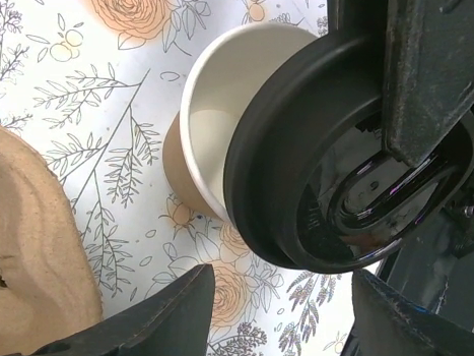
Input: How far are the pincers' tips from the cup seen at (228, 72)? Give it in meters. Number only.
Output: 0.091
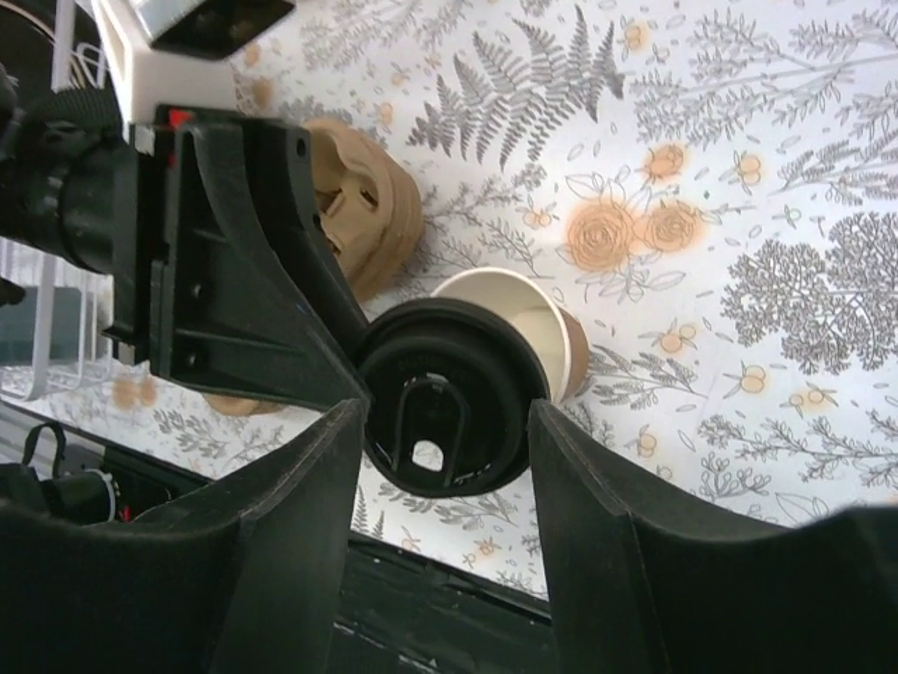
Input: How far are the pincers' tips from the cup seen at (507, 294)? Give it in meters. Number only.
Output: 0.151
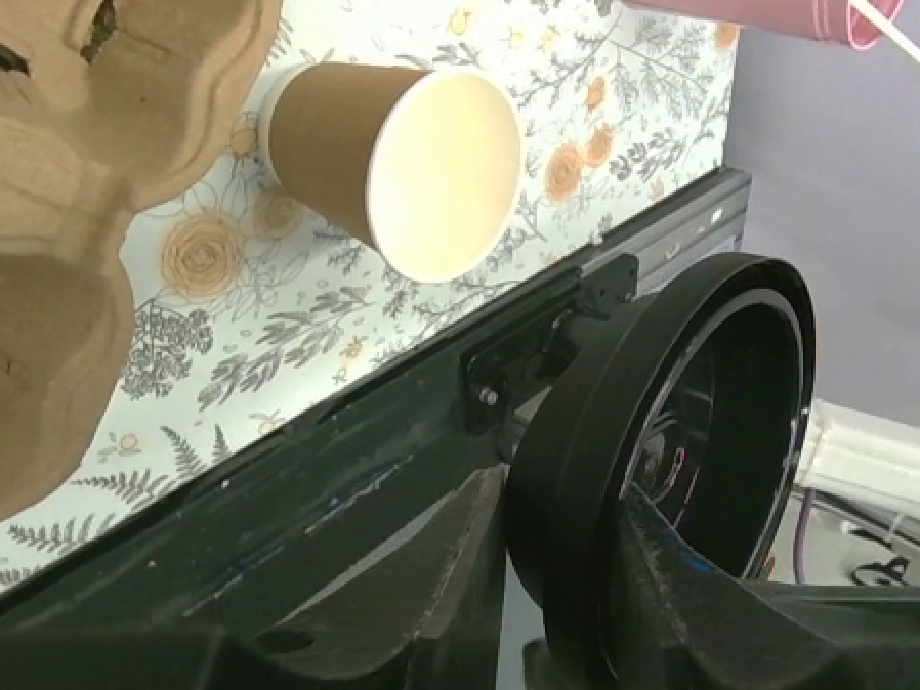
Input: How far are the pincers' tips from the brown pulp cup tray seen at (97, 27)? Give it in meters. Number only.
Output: 0.223
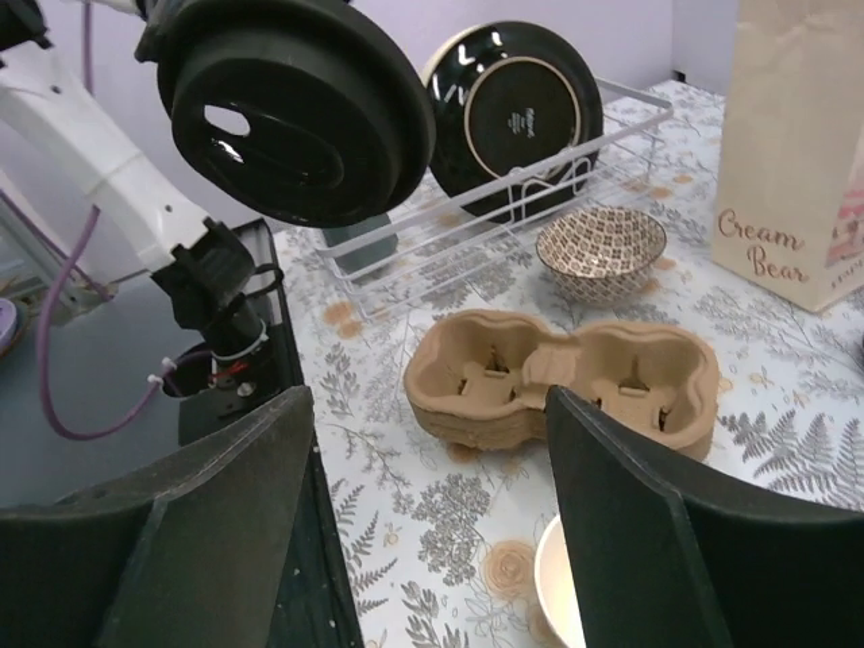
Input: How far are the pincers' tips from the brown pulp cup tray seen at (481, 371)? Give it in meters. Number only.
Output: 0.296
